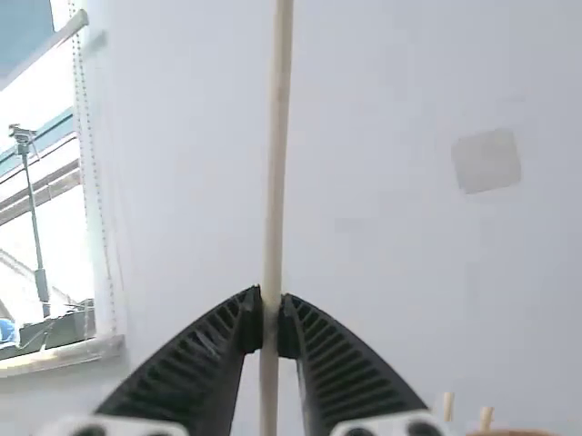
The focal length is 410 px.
Input: Tell which is farther away: the spot at 421,78 or the spot at 115,20.
Output: spot at 115,20
Input: Of the two, the spot at 181,143 and the spot at 185,340, which is closest to the camera?
Output: spot at 185,340
Input: Which one is farther, camera-wise: the spot at 256,86 or the spot at 455,48?
Output: spot at 256,86
Input: Camera distance of the spot at 89,56, in cm? Round it. Leave out the unit.
Output: 76
